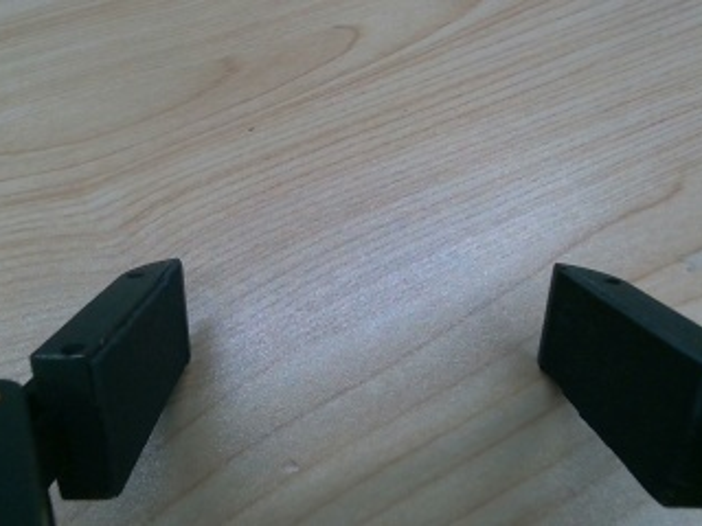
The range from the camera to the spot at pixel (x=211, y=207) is 12.6 cm.
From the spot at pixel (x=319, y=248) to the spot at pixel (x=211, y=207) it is 3.2 cm.
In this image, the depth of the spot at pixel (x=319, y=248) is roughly 12.2 cm.
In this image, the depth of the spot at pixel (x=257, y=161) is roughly 13.4 cm.
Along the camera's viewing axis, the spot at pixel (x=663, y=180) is 13.9 cm out.
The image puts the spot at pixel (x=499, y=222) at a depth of 12.9 cm.
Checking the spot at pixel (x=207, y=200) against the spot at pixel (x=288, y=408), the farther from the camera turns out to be the spot at pixel (x=207, y=200).
